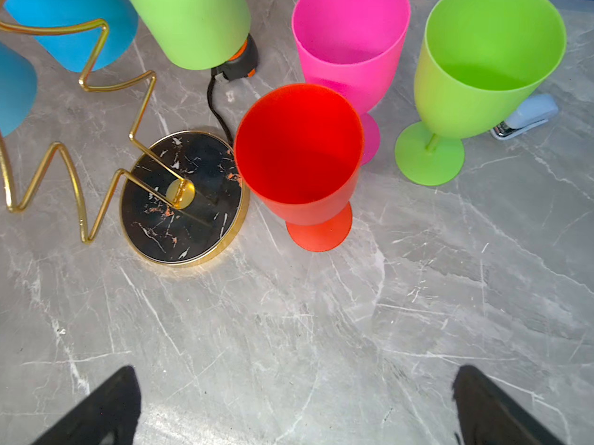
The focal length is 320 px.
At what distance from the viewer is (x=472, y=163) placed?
1.134 ft

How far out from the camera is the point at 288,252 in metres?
0.35

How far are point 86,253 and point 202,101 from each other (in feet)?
0.76

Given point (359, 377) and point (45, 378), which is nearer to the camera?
point (359, 377)

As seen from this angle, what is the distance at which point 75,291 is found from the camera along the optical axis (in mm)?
385

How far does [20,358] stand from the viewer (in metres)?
0.38

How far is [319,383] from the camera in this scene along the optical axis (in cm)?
32.0

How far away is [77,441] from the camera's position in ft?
0.23

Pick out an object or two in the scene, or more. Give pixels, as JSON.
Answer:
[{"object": "stapler", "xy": [524, 115]}, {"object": "black-and-orange gadget", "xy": [238, 66]}]

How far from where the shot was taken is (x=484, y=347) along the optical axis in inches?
12.01

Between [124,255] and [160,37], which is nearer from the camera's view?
[160,37]

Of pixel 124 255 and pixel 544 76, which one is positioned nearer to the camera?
pixel 544 76

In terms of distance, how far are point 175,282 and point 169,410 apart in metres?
0.12

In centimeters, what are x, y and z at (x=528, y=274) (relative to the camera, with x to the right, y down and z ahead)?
(22.6, 4.7, 31.3)

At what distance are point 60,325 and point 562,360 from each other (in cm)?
52.2

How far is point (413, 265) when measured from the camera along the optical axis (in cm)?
33.1

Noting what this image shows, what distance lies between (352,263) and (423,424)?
148 millimetres

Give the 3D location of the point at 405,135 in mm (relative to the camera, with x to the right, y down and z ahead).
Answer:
(125, -95, 363)
